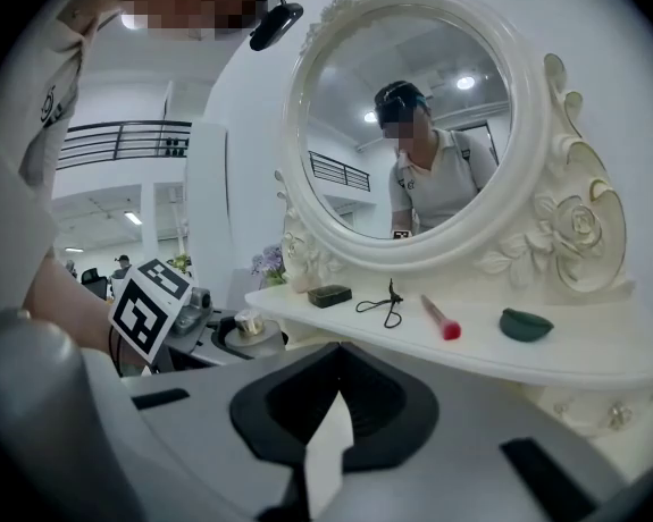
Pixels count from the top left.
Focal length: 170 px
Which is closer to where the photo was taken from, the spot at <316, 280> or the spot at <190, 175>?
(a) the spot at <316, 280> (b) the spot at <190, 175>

(a) the spot at <316, 280>

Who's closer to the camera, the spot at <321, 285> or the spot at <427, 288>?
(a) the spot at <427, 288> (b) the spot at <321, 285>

(a) the spot at <427, 288>

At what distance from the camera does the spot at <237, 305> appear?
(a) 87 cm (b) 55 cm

(a) 87 cm

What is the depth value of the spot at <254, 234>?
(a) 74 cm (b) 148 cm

(a) 74 cm

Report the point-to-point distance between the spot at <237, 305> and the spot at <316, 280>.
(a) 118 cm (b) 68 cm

(b) 68 cm

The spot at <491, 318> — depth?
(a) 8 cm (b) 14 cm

(b) 14 cm

